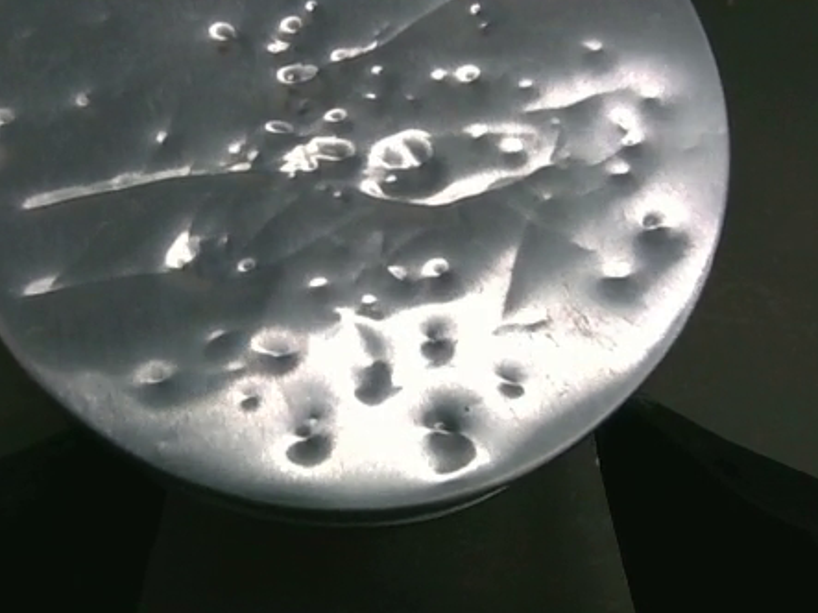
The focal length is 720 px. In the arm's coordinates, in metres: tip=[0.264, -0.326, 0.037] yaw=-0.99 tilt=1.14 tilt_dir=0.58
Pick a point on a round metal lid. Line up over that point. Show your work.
Round metal lid: at (338, 156)
Spot straight below the gripper: (383, 402)
Offset right in the image ≈ -0.004 m
Offset up in the image ≈ 0.018 m
Image right, in the arm's axes = (cos(yaw), sin(yaw)) = (cos(-0.99), sin(-0.99)) = (0.549, -0.836)
Image up, in the arm's axes = (-sin(yaw), cos(yaw)) = (0.836, 0.549)
Move = offset right × image right + offset up × image up = -0.004 × (0.549, -0.836) + 0.018 × (0.836, 0.549) = (0.013, 0.013) m
Goal = tip + move = (0.264, -0.326) + (0.013, 0.013) = (0.277, -0.313) m
Length of the move = √(0.013² + 0.013²) = 0.018 m
Lined up already (within 0.02 m)? 0.018 < 0.02, so yes
